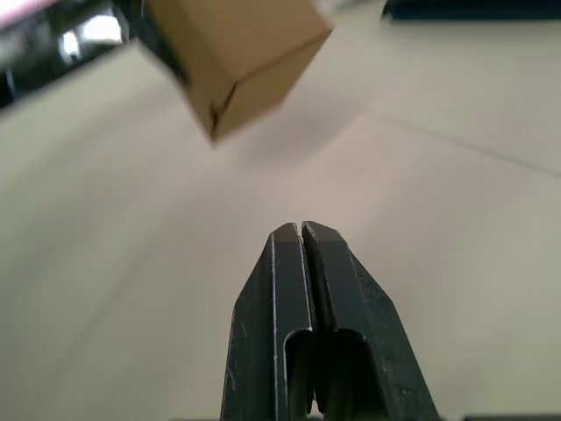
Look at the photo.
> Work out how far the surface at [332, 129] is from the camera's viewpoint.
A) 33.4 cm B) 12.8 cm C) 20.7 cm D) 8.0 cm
A
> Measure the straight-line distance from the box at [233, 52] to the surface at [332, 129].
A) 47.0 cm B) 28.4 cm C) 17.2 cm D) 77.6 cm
C
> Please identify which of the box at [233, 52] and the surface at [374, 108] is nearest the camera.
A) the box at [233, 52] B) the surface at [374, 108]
A
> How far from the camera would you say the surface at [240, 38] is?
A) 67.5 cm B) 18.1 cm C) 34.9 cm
B
